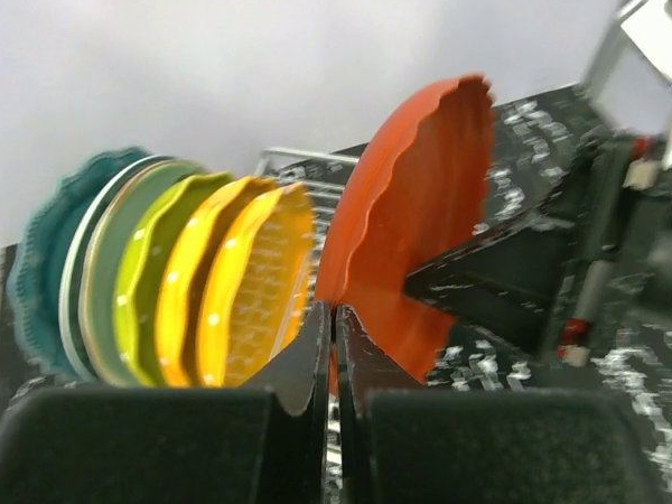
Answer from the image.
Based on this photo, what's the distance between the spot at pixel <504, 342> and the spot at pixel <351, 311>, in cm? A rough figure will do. 11 centimetres
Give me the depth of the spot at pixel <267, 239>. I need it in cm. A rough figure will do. 33 centimetres
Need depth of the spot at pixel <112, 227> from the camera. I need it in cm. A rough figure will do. 29 centimetres
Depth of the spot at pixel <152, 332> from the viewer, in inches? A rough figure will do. 12 inches
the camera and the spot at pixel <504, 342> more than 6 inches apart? Yes
